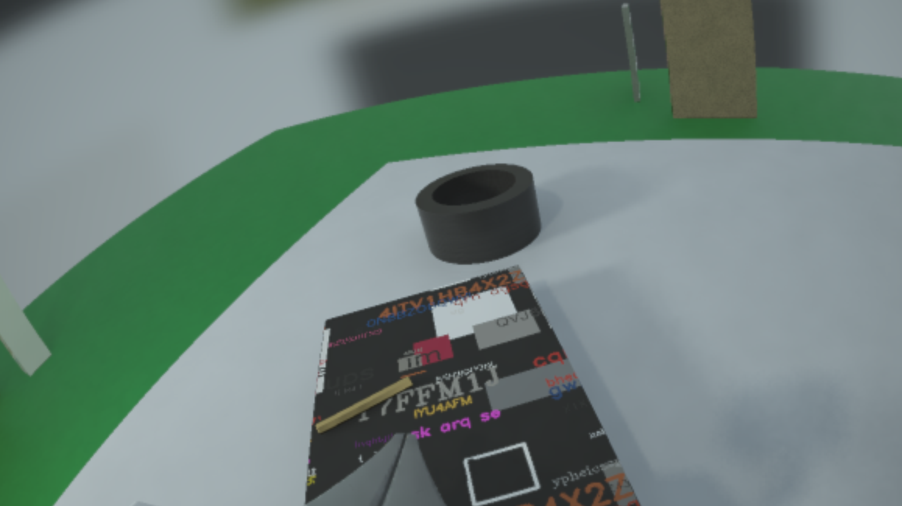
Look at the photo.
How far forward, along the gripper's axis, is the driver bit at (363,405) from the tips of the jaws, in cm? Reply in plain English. Moving straight along its axis, the tool tip reaches the level of the driver bit at (363,405) after 5.9 cm.
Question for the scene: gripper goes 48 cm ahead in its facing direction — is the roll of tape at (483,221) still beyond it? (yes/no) No
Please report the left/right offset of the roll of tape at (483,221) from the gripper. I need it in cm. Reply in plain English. The lateral offset of the roll of tape at (483,221) from the gripper fingertips is 3.4 cm right.
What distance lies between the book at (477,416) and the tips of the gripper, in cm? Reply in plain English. The book at (477,416) lies roughly 5.3 cm from the fingertips.
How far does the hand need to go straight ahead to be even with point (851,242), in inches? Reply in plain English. The remaining forward travel before the fingers are even with point (851,242) is 5.6 in.
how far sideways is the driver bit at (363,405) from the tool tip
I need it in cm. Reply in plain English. The arm's lateral step to align the jaws with the driver bit at (363,405) is 3.0 cm left.
